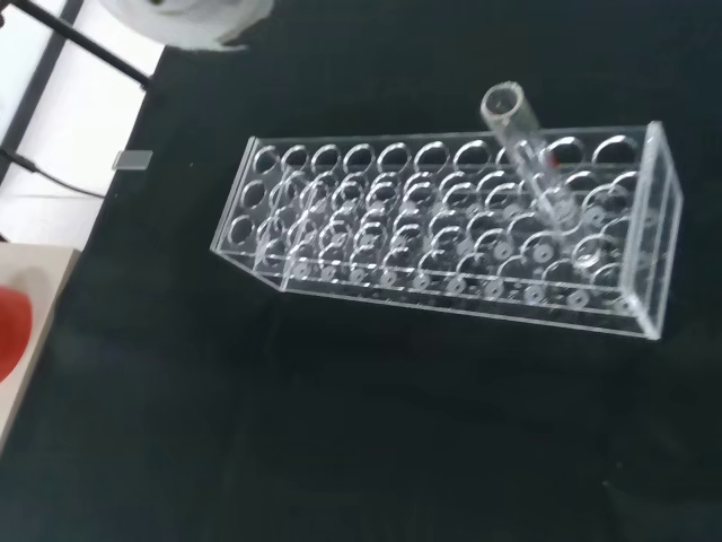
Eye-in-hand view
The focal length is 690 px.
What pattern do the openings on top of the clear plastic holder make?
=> They form a regular grid of round holes in rows.
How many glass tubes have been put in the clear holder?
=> There is one glass tube in the holder.
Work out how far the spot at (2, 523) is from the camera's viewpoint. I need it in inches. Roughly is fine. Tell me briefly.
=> It's about 21 inches away.
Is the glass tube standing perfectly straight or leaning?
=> It is leaning at an angle.
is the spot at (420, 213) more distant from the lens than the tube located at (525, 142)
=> Yes
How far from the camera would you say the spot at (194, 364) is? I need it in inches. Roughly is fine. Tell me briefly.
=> The camera is 19 inches from the spot at (194, 364).
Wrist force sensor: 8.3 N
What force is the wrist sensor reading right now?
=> 8.3 N
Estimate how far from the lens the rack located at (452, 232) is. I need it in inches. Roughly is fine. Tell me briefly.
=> I'd say 15 inches.
